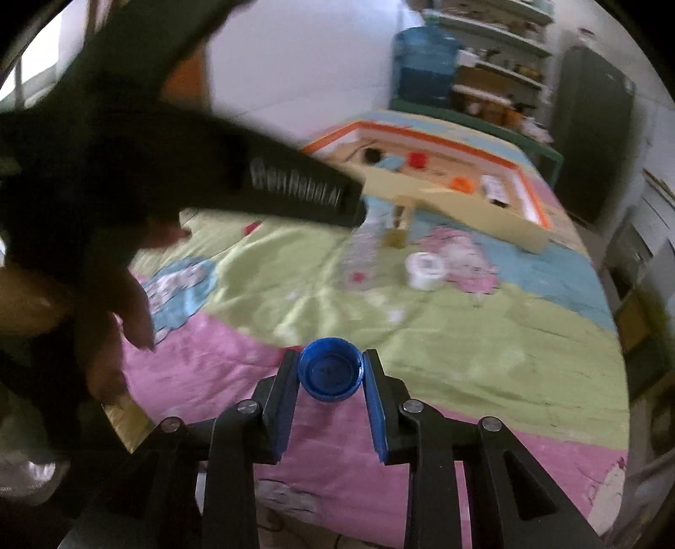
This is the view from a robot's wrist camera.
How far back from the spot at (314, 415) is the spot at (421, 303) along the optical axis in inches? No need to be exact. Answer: approximately 2in
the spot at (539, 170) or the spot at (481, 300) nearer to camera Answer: the spot at (481, 300)
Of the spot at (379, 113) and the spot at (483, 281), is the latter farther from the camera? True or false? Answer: false
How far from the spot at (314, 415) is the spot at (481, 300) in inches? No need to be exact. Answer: approximately 6in
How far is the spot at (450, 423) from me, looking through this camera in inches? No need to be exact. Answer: approximately 3in
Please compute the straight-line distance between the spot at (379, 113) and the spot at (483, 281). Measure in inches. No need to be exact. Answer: approximately 27in
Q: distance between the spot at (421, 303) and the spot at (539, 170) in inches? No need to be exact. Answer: approximately 99in
